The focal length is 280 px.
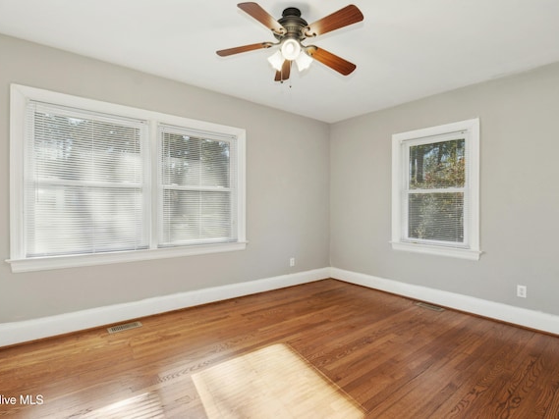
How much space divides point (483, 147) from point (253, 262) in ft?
10.1

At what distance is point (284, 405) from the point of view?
174cm

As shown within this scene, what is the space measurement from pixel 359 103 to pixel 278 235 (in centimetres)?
217

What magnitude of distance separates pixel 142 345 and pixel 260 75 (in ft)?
9.56

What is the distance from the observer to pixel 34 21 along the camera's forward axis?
216 cm

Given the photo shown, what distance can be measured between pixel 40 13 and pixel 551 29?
400 centimetres

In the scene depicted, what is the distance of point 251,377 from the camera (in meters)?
2.02

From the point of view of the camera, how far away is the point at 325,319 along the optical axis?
3.11m

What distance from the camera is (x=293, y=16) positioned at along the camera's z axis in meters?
2.02

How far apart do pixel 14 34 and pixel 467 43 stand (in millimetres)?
3918

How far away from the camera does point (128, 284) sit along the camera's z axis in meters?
2.93

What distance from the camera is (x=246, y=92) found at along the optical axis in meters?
3.58

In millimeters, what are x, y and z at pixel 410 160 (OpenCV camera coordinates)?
(1789, -676, 3985)

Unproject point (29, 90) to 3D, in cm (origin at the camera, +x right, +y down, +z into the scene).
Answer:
(-220, -104, 240)

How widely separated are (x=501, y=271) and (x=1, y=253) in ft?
15.9

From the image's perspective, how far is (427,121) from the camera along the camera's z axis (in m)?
3.74

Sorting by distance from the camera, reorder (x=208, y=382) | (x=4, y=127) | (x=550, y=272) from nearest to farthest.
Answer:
1. (x=208, y=382)
2. (x=4, y=127)
3. (x=550, y=272)

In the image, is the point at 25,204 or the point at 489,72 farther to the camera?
the point at 489,72

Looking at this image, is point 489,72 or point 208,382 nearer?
point 208,382

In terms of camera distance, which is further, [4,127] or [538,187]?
[538,187]

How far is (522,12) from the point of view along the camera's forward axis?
2.16 metres

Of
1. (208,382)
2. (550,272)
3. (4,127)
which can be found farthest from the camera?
(550,272)

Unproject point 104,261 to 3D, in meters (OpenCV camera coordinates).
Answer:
(-1.76, 0.52, 2.78)
